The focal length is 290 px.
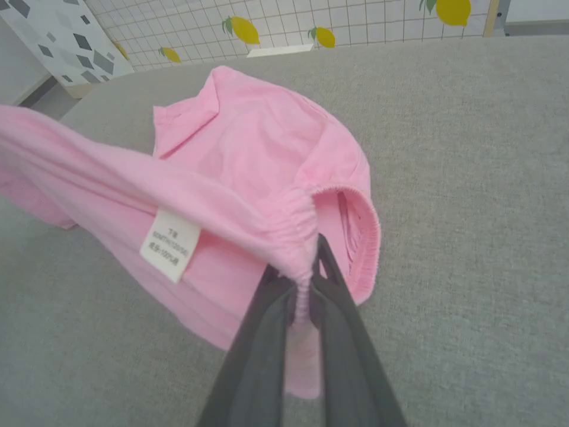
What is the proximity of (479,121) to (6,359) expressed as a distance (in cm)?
44.1

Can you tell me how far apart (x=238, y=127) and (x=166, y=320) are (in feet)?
0.58

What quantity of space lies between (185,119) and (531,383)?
358 mm

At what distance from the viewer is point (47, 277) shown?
0.28 m

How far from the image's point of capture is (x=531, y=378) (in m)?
0.15

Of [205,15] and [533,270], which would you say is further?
[205,15]

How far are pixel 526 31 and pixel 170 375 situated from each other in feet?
3.55

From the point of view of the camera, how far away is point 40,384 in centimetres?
22.5

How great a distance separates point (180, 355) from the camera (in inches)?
8.13

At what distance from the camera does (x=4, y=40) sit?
4.555ft

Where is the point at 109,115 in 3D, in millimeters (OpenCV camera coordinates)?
(-257, -144, 428)

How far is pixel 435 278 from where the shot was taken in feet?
0.60

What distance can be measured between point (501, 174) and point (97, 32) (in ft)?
4.30

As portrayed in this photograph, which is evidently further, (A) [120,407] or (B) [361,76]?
(B) [361,76]

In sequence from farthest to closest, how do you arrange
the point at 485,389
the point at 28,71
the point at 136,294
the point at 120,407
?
the point at 28,71, the point at 136,294, the point at 120,407, the point at 485,389

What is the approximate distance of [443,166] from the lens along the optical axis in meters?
0.21

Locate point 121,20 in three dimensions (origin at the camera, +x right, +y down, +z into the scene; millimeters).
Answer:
(-540, -640, 950)

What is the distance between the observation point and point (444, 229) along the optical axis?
0.633 ft

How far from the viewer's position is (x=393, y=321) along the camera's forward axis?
0.583 feet

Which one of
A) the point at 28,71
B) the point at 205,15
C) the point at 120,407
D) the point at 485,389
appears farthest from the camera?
the point at 28,71

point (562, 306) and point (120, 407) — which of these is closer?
point (562, 306)

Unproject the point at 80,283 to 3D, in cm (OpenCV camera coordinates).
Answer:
(-18.3, 6.3, 26.2)

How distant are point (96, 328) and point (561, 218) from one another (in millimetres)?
342
